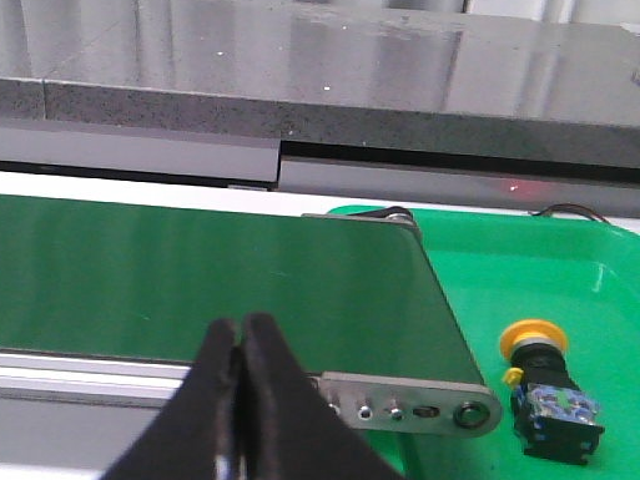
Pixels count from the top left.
### how much further does the gripper need to advance to be level with the button at (x=544, y=383)
6.9 inches

### Determine the lateral and vertical displacement of the end effector required to align it with the button at (x=544, y=383) in the end effector's frame.
right by 6.4 inches, down by 5.5 inches

